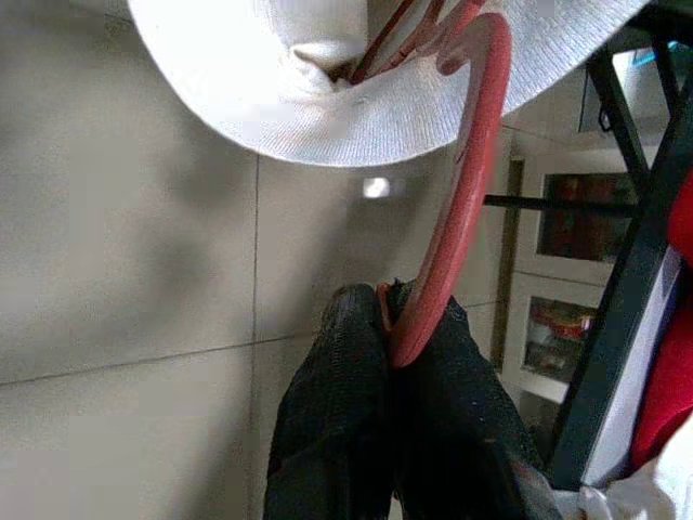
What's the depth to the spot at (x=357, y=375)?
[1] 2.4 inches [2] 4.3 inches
[1] 2.4 inches
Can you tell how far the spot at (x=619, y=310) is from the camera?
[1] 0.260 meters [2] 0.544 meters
[1] 0.260 meters
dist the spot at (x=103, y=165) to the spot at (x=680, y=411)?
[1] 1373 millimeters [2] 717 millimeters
[2] 717 millimeters
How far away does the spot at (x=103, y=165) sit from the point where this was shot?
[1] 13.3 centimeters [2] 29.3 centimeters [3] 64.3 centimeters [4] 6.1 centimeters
[3] 64.3 centimeters
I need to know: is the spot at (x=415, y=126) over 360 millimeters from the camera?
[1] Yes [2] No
[2] No
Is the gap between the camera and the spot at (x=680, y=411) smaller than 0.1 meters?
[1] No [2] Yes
[1] No
